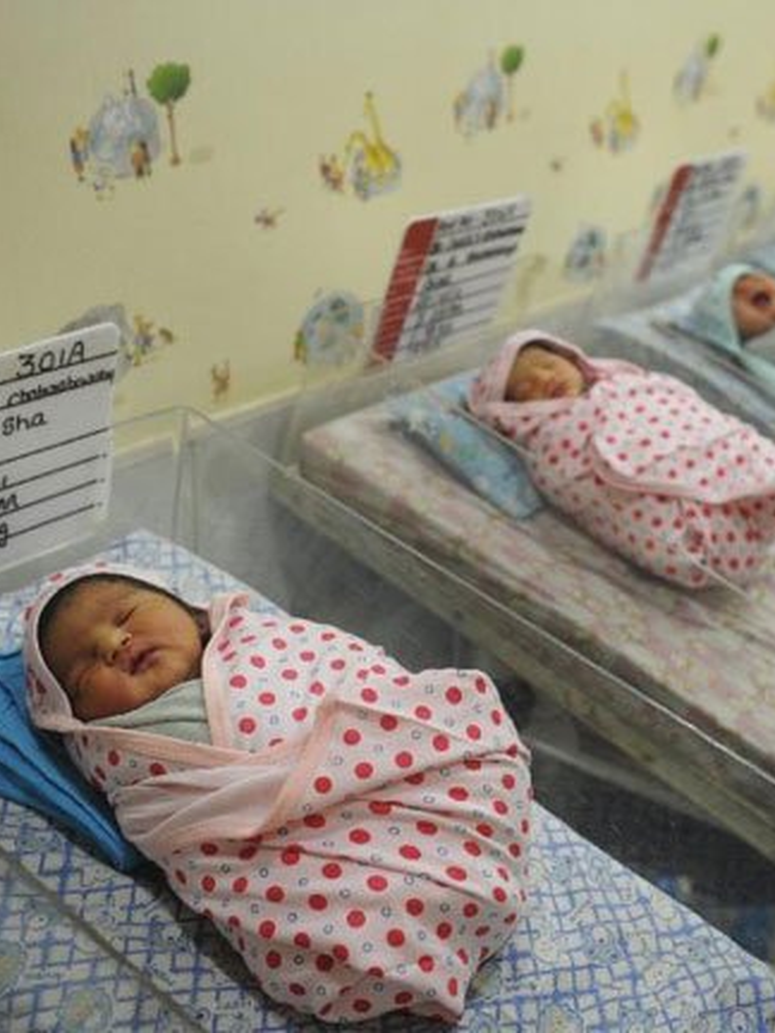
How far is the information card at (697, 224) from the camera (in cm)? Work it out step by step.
Opposite edges: (743, 154), (638, 280)
Actual span ≈ 31.9 cm
Span in the image = √((743 - 638)² + (280 - 154)²) = 164 px
Focal length ≈ 1210 px
Depth = focal length · actual span / span in the image = 1210 · 31.9 / 164 = 235.4 cm
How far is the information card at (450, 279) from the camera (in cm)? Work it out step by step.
Opposite edges: (527, 199), (376, 361)
Actual span ≈ 33.5 cm
Span in the image = √((527 - 376)² + (361 - 199)²) = 221 px
Depth = focal length · actual span / span in the image = 1210 · 33.5 / 221 = 183.4 cm
